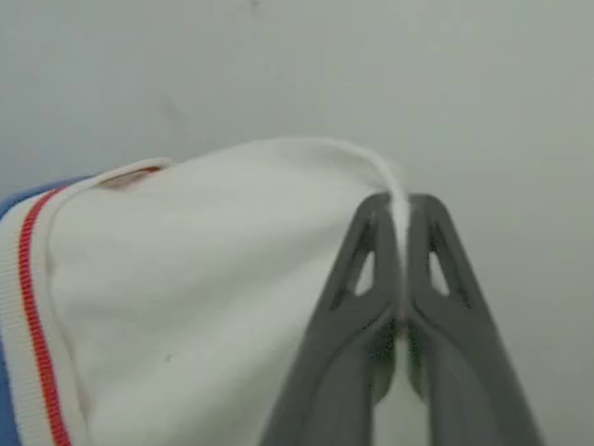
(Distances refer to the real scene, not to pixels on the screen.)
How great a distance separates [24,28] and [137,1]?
5.6cm

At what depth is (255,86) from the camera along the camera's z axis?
0.283m

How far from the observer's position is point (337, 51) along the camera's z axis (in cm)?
26.4

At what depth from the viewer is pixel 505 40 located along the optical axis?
24.4 centimetres

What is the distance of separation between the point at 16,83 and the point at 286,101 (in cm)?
12.6

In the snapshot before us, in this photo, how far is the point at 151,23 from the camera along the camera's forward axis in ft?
0.902

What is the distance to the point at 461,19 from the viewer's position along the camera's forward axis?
0.244m

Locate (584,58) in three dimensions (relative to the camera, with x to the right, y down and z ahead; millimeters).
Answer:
(117, -67, 242)

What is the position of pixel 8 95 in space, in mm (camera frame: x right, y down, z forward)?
(-134, -61, 314)

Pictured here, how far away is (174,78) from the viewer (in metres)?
0.290

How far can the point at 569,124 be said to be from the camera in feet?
0.858

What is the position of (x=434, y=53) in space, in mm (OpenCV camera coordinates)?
(56, -70, 255)

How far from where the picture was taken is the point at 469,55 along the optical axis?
0.828ft

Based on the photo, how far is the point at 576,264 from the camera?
1.012 ft
